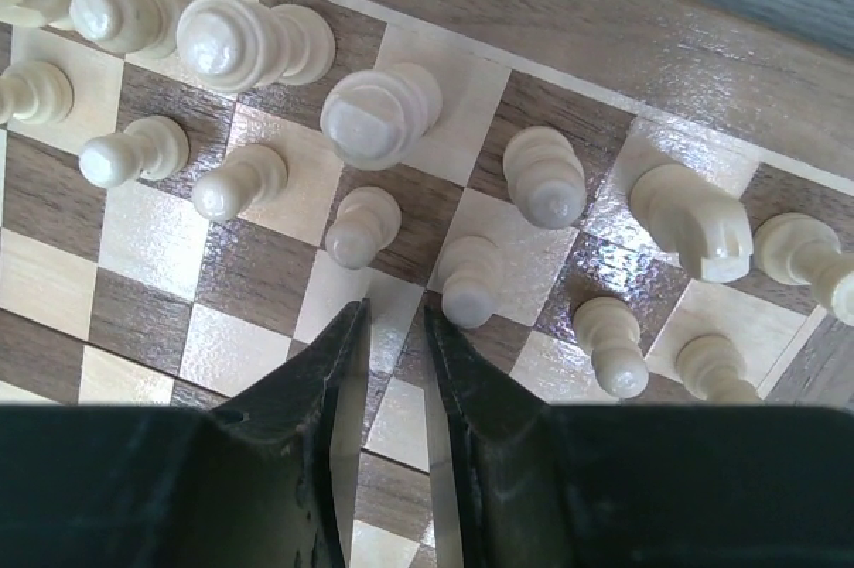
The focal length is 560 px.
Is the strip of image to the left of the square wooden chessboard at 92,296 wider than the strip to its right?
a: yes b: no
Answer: b
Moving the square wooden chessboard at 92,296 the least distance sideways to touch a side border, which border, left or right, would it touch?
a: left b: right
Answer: a
